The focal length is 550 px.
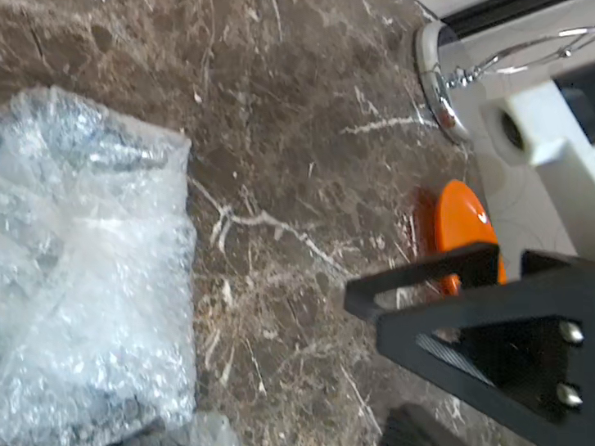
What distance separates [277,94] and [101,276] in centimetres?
26.8

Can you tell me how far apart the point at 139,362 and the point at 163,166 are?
0.092m

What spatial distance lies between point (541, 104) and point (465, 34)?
0.682m

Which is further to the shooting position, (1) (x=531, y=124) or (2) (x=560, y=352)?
(1) (x=531, y=124)

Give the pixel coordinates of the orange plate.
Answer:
(461, 221)

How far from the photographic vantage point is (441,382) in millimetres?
259

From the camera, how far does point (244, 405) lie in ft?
1.183

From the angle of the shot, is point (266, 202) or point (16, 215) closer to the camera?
point (16, 215)

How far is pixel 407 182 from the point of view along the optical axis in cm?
63.3

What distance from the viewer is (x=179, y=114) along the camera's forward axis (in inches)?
13.83

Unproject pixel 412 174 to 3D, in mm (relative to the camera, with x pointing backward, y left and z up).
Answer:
(-649, -110, 51)

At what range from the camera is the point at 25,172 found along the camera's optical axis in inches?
8.61

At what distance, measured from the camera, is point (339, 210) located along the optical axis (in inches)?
19.89

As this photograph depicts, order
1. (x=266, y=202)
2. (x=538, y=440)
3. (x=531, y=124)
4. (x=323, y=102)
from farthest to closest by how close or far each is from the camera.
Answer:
1. (x=323, y=102)
2. (x=266, y=202)
3. (x=531, y=124)
4. (x=538, y=440)

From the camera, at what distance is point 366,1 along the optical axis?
64.7cm

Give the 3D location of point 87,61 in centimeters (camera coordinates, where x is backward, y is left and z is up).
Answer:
(-29.1, 11.6, 8.5)

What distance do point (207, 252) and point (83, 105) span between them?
0.422ft

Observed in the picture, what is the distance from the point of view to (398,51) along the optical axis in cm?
69.4
